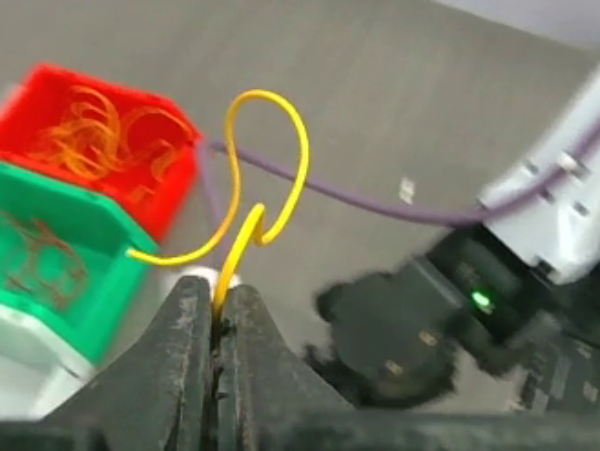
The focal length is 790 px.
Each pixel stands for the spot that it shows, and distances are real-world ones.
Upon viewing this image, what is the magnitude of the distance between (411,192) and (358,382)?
1.284 feet

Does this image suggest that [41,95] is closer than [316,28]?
Yes

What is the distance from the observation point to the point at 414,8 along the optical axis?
93.7 centimetres

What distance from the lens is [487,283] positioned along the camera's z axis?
0.434m

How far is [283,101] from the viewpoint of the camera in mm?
820

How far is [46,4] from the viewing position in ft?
2.946

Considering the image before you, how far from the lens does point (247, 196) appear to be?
2.497 ft

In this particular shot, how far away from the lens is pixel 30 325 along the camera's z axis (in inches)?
22.87

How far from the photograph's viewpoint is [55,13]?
35.06 inches

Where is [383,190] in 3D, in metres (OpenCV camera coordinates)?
(0.079, -0.034, 0.778)

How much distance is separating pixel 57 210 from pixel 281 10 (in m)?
0.392

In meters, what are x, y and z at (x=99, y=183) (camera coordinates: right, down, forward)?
(-0.180, -0.038, 0.689)

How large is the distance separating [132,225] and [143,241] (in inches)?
0.71

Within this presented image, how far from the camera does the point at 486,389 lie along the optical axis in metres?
0.667

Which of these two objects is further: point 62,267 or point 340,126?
point 340,126

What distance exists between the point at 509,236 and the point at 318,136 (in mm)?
392

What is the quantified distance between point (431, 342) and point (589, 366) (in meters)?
0.333

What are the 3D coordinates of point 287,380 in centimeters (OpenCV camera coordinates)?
(-0.2, 1.8, 9.3)

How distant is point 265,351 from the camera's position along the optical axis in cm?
10.3

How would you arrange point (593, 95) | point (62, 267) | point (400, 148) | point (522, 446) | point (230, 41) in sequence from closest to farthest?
point (522, 446), point (593, 95), point (62, 267), point (400, 148), point (230, 41)

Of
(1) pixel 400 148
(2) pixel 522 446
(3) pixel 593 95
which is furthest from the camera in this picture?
(1) pixel 400 148

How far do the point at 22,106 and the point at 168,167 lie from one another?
14.7 cm

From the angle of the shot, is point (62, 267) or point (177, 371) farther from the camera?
point (62, 267)
